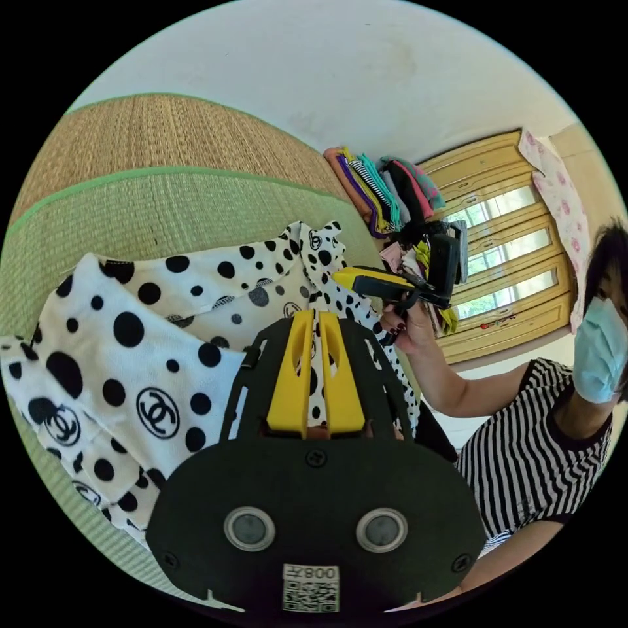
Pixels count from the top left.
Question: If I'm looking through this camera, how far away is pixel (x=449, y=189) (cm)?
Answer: 106 centimeters.

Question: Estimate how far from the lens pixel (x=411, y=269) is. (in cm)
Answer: 74 centimeters.

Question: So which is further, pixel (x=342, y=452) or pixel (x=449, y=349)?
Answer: Pixel (x=449, y=349).

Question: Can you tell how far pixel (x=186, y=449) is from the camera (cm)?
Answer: 10 centimeters.

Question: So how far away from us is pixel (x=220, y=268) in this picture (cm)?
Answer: 18 centimeters.

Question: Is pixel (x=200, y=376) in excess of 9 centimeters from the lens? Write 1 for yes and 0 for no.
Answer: 1

